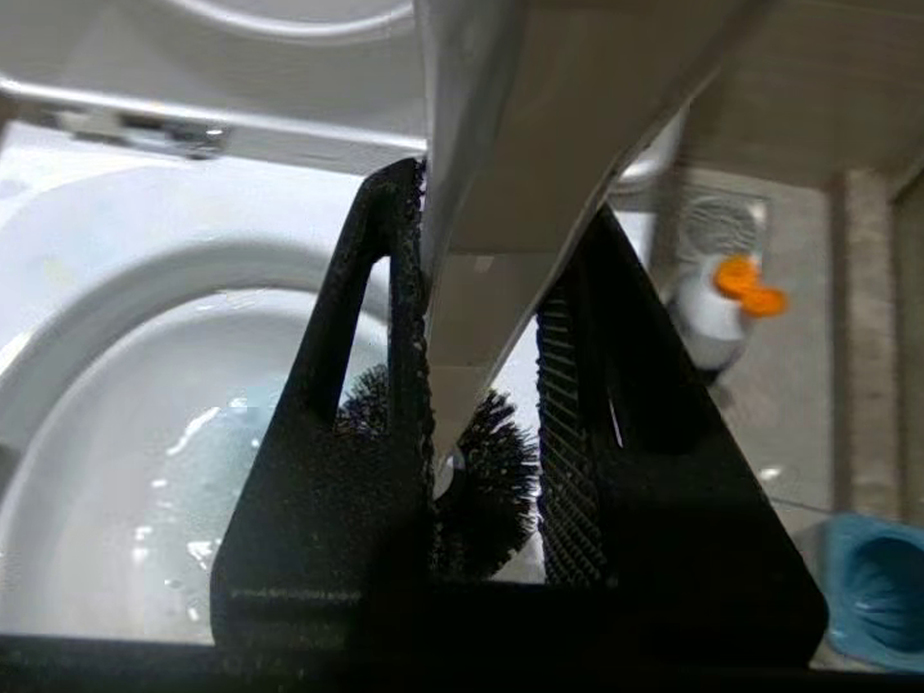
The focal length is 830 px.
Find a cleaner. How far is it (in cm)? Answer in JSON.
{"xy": [720, 298], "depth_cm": 62.4}
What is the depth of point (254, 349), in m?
0.560
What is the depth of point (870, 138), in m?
0.828
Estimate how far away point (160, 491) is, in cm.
55.7
